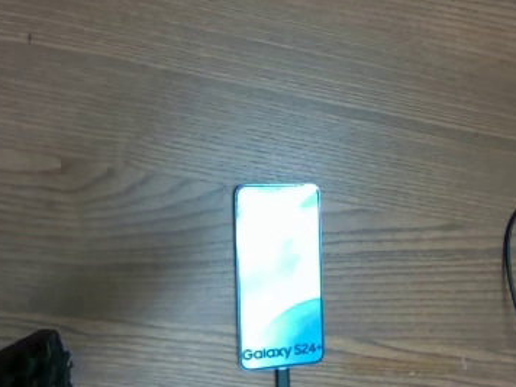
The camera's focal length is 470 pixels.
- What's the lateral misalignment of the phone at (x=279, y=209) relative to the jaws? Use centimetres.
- 1.3 centimetres left
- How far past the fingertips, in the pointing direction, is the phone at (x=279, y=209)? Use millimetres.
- Roughly 291 millimetres
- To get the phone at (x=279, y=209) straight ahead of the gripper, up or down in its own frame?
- Down
